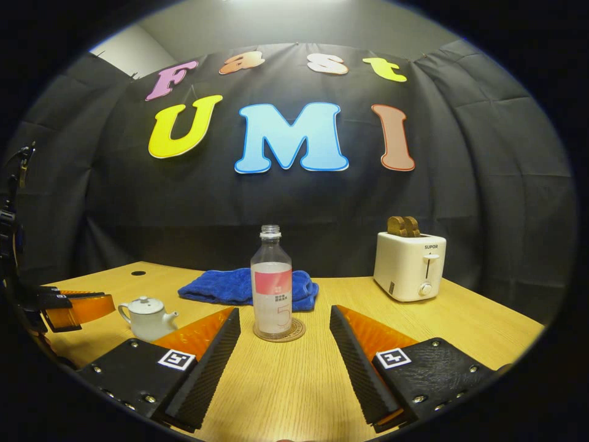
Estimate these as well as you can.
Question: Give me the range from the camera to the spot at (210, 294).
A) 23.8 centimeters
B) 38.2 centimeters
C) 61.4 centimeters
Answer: B

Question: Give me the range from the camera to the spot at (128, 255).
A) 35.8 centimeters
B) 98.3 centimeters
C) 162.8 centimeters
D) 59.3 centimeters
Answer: D

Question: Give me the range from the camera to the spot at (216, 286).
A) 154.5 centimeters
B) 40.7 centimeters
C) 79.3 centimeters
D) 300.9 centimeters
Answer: B

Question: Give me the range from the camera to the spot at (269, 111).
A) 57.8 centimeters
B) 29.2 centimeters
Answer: A

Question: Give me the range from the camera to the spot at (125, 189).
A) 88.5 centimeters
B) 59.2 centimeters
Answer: B

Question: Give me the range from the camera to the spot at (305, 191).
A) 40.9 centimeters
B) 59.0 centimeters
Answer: B

